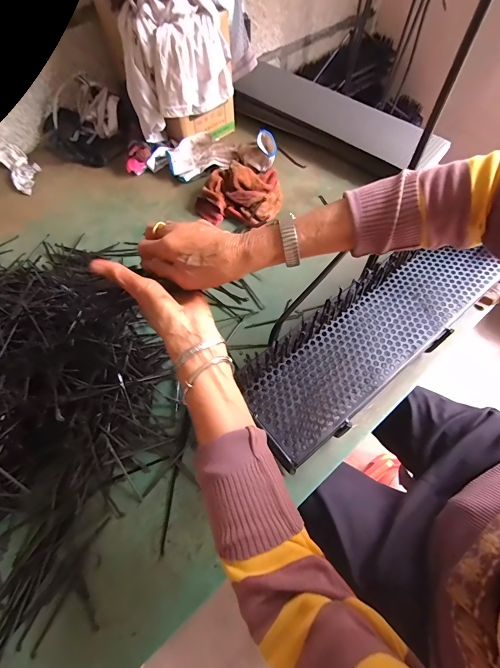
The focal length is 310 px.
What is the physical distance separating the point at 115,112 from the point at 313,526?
3.347 ft

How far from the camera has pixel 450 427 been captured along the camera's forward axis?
52.0 cm

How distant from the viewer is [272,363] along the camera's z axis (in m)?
0.44

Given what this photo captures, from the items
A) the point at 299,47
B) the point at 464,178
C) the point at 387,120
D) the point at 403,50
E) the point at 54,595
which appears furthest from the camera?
the point at 299,47

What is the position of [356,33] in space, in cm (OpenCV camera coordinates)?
(38.0, -106.6, 111.6)

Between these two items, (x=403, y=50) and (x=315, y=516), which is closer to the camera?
(x=315, y=516)

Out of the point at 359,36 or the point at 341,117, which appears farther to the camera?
the point at 359,36

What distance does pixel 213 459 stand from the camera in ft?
0.86

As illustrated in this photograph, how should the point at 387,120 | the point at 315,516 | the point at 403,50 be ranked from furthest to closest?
the point at 403,50, the point at 387,120, the point at 315,516

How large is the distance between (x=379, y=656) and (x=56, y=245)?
0.78 meters

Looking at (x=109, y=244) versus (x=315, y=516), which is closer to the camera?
(x=315, y=516)

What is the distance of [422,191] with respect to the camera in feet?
0.90

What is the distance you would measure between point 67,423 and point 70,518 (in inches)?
4.88

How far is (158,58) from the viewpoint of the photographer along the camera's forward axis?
61.5 cm

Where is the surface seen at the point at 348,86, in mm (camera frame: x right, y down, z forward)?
(403, -1012, 1282)

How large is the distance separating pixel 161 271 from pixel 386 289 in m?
0.34

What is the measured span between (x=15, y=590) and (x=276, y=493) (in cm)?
38.1

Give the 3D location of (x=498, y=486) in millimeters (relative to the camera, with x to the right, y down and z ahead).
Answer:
(320, 196, 404)

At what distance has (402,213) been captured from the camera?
28.0 cm

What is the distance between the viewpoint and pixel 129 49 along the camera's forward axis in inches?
25.31

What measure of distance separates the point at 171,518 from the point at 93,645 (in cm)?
14.4

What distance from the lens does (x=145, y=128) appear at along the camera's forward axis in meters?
0.74

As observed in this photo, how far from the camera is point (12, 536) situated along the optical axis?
40.9 centimetres
